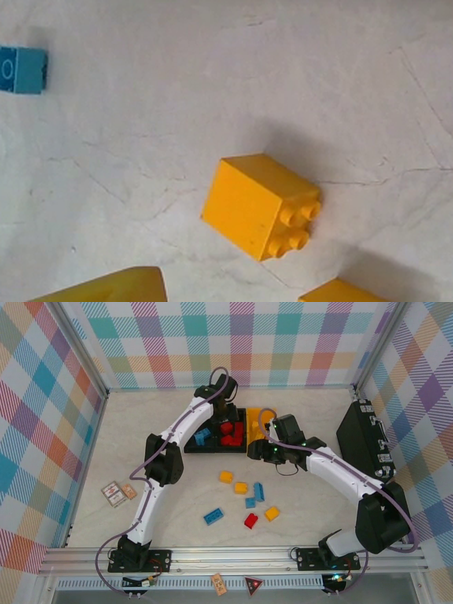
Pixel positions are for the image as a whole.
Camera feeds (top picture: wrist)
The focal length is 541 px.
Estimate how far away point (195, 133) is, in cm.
29.7
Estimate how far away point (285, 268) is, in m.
0.263
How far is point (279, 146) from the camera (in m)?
0.266
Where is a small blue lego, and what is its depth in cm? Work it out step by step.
Pixel: (18, 70)
Opposite edges: (17, 93), (20, 47)
Apparent size = sqrt((20 - 17)^2 + (93 - 47)^2) = 46 px
Physical size: about 3.1 cm
Distance = focal length * physical size / apparent size = 541 * 3.1 / 46 = 36.5 cm
